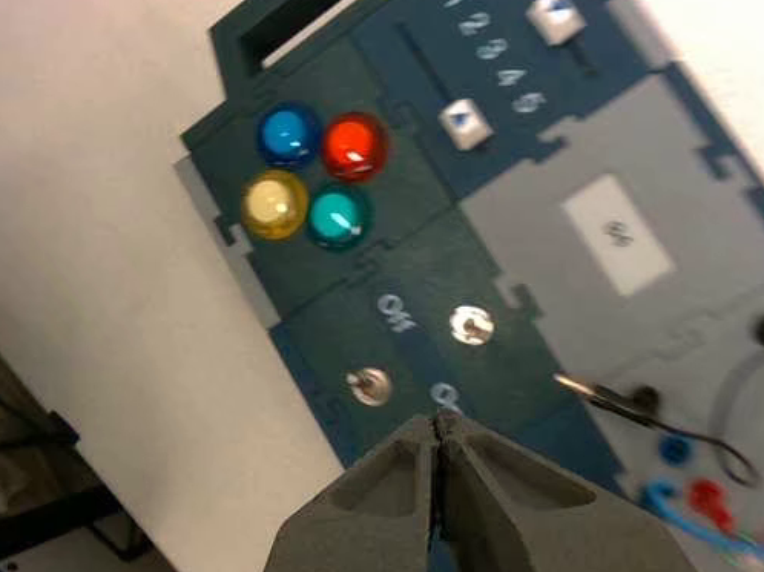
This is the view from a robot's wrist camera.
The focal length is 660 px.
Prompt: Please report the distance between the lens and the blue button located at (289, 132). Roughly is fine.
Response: roughly 12 inches

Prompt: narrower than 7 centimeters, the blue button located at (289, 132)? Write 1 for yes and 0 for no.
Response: 1

